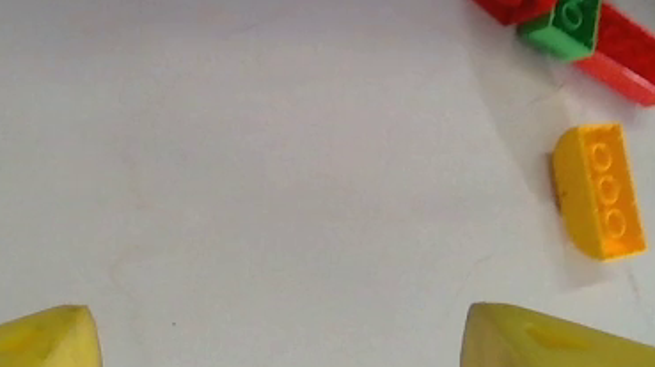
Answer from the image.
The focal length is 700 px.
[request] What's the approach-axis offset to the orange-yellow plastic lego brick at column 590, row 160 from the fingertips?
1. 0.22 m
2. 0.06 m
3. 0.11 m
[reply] 1
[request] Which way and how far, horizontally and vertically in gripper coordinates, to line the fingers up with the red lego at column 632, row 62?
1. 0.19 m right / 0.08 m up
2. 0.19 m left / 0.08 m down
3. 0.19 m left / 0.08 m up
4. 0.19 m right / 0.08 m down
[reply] 4
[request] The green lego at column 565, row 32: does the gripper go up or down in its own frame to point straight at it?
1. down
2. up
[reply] 1
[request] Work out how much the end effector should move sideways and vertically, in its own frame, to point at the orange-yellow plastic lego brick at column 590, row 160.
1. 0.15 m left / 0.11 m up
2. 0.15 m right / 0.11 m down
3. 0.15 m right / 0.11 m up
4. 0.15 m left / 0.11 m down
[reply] 2
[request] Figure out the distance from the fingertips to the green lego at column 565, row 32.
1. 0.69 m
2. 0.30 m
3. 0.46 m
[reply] 2
